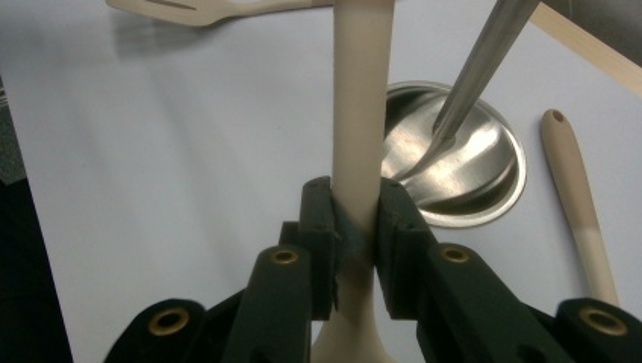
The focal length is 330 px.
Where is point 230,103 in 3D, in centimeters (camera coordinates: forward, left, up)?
(28.6, 7.7, 6.9)

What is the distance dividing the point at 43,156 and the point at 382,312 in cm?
27.6

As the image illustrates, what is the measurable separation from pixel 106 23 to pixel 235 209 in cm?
25.4

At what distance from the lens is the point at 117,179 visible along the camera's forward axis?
24.4 cm

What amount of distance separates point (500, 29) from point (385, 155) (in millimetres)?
116

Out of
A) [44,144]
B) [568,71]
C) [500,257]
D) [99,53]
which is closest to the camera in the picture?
[500,257]

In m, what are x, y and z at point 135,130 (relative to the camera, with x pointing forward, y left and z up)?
(0.267, 0.150, 0.043)

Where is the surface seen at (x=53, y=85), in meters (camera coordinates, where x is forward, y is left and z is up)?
(0.285, 0.233, 0.086)

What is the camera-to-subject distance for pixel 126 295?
8.05 inches

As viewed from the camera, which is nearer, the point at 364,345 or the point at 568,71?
the point at 364,345

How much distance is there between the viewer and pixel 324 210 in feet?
0.279

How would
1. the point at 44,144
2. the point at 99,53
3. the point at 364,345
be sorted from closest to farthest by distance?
1. the point at 364,345
2. the point at 44,144
3. the point at 99,53

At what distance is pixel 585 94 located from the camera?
1.042 feet

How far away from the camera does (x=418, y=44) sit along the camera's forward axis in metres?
0.340

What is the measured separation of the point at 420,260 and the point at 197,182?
207 mm

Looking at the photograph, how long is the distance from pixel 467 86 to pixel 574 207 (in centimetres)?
12.4

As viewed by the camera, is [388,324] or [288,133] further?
[288,133]

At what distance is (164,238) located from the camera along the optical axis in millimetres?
224

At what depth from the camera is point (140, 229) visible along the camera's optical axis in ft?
0.742

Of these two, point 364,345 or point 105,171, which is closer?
point 364,345

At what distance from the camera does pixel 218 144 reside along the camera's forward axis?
0.265m

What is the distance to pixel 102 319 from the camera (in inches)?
7.77

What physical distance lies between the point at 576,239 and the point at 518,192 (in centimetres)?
4.8
